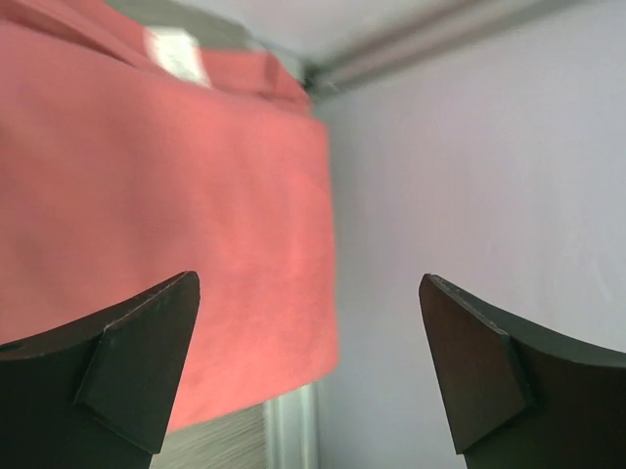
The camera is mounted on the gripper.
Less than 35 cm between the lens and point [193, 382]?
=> yes
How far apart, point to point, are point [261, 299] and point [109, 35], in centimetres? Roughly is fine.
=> It's about 16 cm.
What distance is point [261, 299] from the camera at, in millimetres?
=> I'd say 240 mm.
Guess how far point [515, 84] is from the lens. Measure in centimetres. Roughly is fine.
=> Around 23 cm.
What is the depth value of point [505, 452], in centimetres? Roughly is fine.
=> 8 cm or so.
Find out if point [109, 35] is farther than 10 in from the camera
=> no
